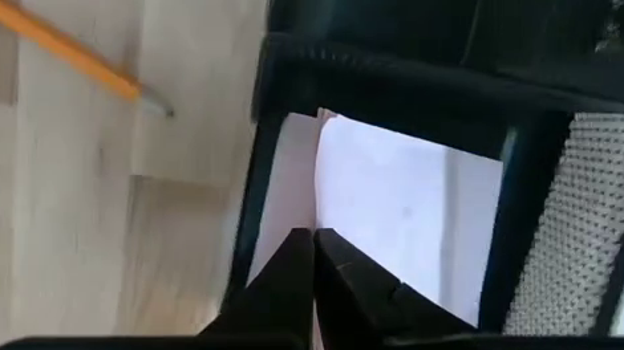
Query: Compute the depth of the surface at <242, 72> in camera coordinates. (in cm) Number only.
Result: 15.4
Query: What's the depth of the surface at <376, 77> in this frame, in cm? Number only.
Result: 14.7
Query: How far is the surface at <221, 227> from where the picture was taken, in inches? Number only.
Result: 6.5
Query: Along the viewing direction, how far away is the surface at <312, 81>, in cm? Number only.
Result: 14.7
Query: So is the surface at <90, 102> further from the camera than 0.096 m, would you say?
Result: Yes
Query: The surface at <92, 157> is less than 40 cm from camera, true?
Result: Yes
